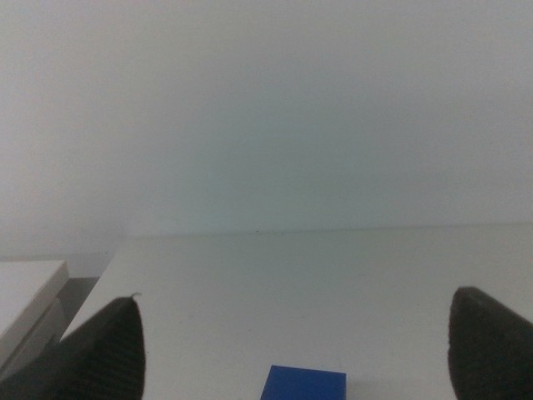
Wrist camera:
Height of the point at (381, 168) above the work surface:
8.1 cm
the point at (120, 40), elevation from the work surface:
24.3 cm
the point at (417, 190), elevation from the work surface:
5.1 cm
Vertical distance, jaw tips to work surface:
20.5 cm
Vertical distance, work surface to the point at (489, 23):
24.1 cm
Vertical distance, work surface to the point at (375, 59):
20.9 cm
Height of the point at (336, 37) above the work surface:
23.5 cm
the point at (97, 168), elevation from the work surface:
9.6 cm
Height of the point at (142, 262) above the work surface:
0.0 cm
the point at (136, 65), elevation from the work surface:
21.6 cm
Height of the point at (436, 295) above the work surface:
0.0 cm
